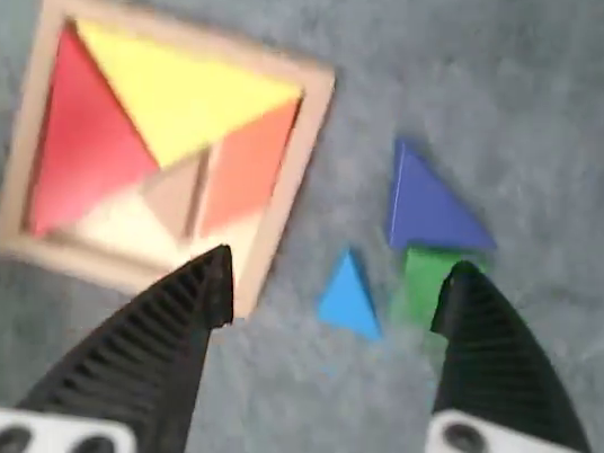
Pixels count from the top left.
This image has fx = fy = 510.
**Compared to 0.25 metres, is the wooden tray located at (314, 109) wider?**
no

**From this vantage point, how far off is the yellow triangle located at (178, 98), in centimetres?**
About 21.3 centimetres.

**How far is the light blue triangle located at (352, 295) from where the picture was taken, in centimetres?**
Approximately 23.1 centimetres.

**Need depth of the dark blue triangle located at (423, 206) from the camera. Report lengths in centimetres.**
The camera is 22.0 centimetres from the dark blue triangle located at (423, 206).

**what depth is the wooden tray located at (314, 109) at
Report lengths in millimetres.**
That's 211 millimetres.

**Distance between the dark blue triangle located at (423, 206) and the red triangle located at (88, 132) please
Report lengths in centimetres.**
Approximately 14.8 centimetres.

